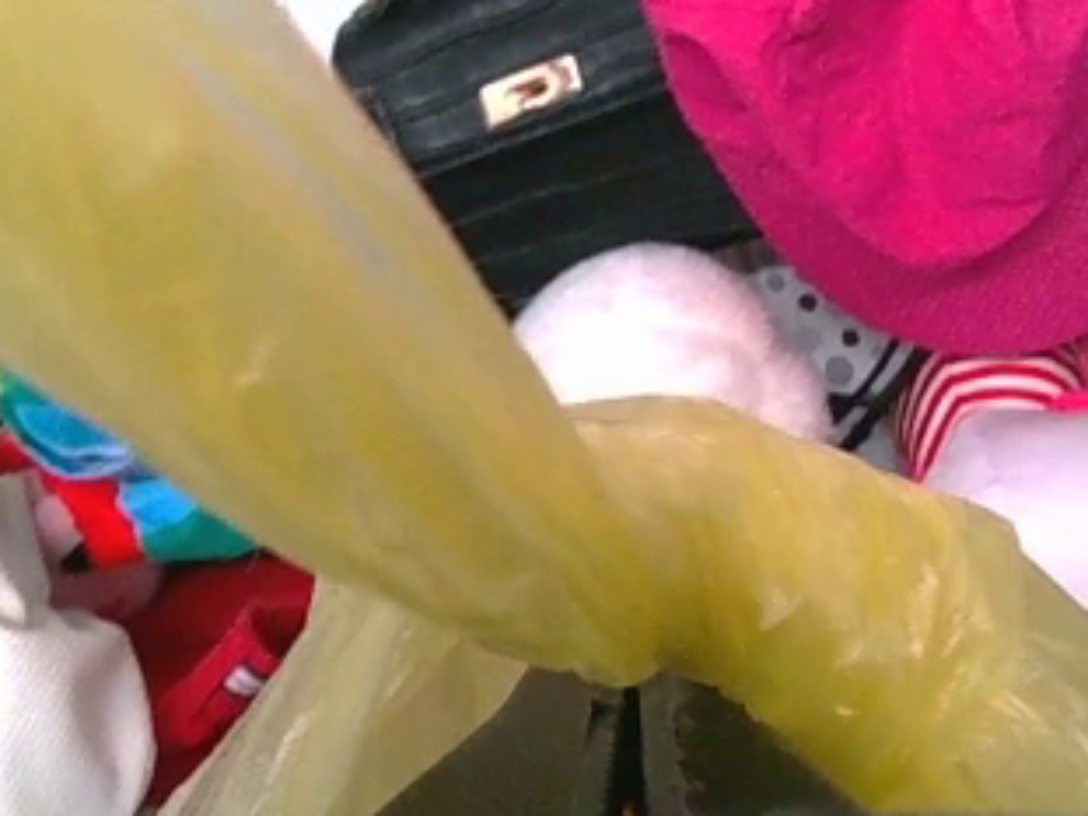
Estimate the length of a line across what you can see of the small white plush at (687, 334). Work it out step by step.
True span ≈ 11.1 cm
Edge pixels: (524, 309), (790, 350)
Span in the image = sqrt((790 - 524)^2 + (350 - 309)^2) = 269 px
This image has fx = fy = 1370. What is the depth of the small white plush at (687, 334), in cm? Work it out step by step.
Depth = focal length * true span / span in the image = 1370 * 11.1 / 269 = 56.5 cm
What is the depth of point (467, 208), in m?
0.589
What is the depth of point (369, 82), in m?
0.567
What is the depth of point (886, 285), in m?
0.539
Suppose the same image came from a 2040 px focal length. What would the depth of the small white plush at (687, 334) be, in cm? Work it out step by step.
Depth = focal length * true span / span in the image = 2040 * 11.1 / 269 = 84.2 cm
